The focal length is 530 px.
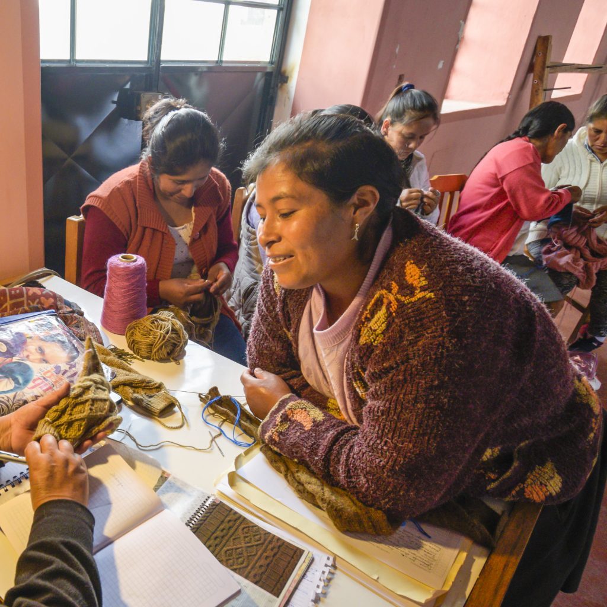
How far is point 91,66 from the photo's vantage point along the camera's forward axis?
74.5 inches

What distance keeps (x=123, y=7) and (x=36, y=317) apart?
138 cm

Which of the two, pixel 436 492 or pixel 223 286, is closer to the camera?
pixel 436 492

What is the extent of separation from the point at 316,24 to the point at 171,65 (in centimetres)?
88

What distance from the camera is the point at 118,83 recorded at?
79.0 inches

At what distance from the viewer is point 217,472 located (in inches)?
40.1

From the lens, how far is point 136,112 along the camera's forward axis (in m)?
2.05

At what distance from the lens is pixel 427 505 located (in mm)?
896

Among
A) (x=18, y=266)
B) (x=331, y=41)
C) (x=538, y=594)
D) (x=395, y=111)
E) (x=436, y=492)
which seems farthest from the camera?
(x=331, y=41)

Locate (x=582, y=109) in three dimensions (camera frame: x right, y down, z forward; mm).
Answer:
(3508, -2434, 6637)

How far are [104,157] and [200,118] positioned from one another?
690 millimetres

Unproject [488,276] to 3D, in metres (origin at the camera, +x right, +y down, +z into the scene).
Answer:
(0.30, -0.04, 0.86)

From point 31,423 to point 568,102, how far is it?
261 inches

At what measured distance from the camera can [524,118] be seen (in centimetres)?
245

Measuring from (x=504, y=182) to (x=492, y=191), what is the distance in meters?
0.06

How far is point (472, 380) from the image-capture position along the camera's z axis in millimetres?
828

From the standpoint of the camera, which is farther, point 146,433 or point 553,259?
point 553,259

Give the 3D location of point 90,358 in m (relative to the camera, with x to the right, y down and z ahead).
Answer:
(-0.41, 0.11, 1.00)

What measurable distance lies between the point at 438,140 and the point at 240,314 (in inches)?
95.7

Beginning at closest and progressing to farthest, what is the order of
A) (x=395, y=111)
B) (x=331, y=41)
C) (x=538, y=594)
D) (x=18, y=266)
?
1. (x=538, y=594)
2. (x=18, y=266)
3. (x=395, y=111)
4. (x=331, y=41)

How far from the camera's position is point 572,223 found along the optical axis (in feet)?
8.79

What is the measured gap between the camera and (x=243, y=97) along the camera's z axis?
2625 mm

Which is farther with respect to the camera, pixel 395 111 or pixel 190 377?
pixel 395 111
